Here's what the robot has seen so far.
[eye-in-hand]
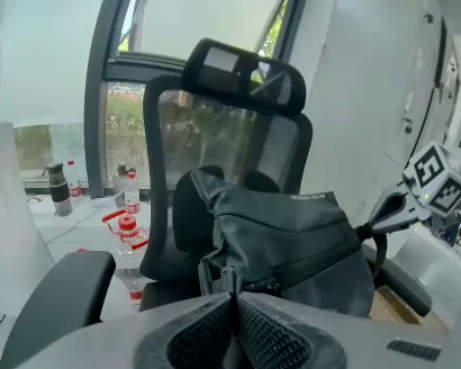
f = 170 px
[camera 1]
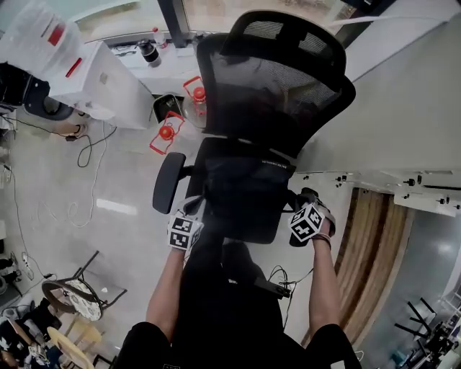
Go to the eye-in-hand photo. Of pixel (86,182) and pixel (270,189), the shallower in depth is pixel (270,189).
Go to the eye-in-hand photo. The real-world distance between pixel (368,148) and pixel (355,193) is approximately 15.2 cm.
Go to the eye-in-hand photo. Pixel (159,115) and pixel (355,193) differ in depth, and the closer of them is pixel (159,115).
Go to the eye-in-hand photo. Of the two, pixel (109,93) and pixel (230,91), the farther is pixel (109,93).
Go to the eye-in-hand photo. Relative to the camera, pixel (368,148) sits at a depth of 47.5 cm.
